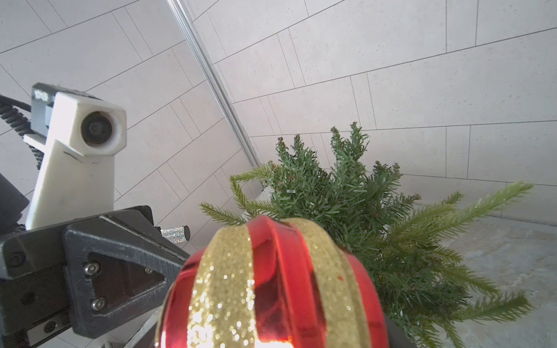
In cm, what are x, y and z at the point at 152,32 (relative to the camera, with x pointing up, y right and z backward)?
(38.7, -37.3, -68.8)

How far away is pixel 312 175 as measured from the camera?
24.1cm

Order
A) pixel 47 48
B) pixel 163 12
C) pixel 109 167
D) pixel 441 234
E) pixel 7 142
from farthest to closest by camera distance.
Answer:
1. pixel 163 12
2. pixel 47 48
3. pixel 7 142
4. pixel 441 234
5. pixel 109 167

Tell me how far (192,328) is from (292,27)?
0.592 meters

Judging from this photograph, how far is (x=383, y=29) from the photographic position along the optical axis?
442 millimetres

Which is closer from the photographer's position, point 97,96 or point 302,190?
point 302,190

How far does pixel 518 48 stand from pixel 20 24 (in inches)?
37.83

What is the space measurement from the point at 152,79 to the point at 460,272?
2.659ft

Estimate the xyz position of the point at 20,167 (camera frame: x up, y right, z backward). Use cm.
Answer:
(1.5, -60.6, -51.8)

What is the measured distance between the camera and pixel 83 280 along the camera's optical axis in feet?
0.464

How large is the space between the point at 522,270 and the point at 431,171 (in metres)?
0.223

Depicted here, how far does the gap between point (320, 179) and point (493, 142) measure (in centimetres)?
41.3

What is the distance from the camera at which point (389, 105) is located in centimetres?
51.7

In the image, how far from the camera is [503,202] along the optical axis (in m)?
0.176

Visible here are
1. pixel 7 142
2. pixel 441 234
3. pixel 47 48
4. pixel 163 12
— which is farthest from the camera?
pixel 163 12

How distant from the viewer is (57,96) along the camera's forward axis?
144mm

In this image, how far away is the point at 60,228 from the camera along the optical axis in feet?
0.464

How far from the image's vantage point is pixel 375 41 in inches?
18.18

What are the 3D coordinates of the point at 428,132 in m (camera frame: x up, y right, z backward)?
(0.080, 0.313, -0.501)

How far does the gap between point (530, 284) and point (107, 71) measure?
3.317 ft

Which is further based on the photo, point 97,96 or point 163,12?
point 163,12

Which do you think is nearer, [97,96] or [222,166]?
[97,96]

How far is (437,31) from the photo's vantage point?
1.322 feet
